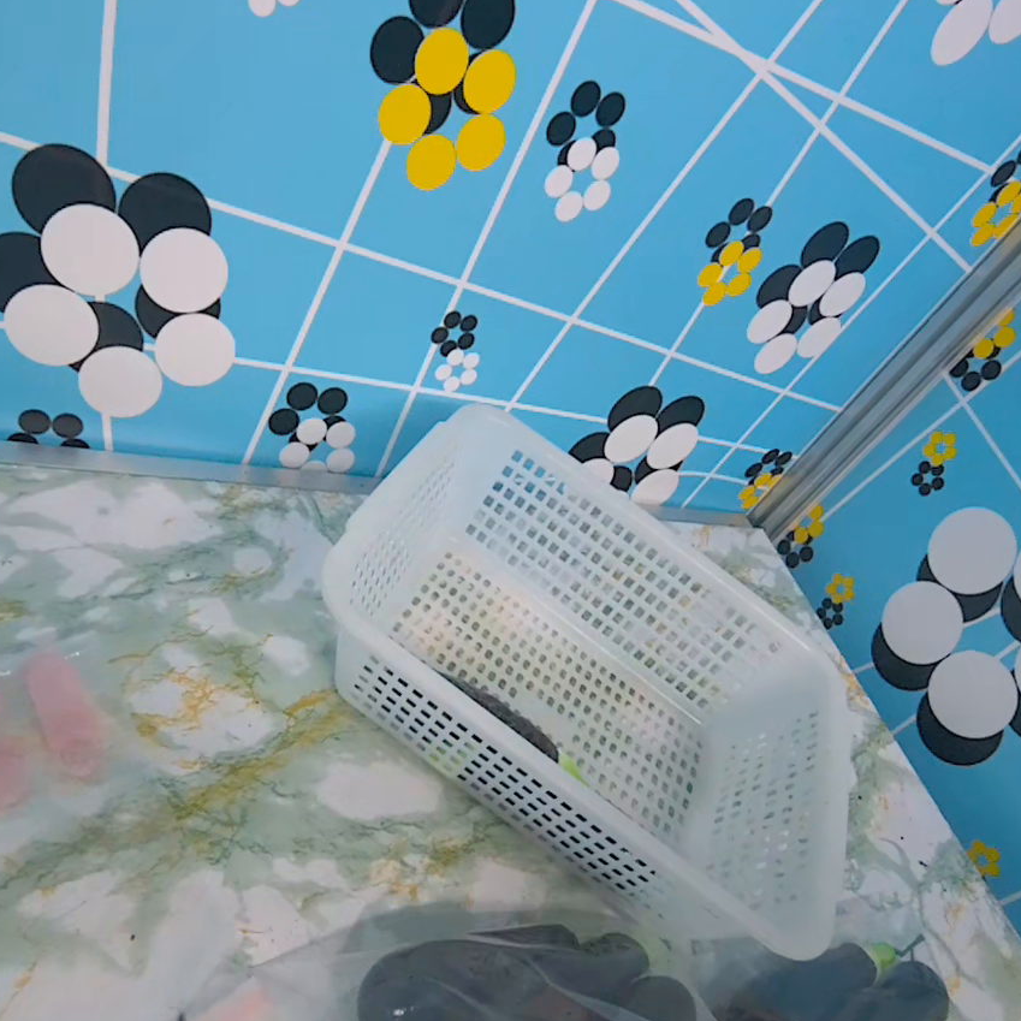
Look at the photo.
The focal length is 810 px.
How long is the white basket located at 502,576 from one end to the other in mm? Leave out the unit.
359
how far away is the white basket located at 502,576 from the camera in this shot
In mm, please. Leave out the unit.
668
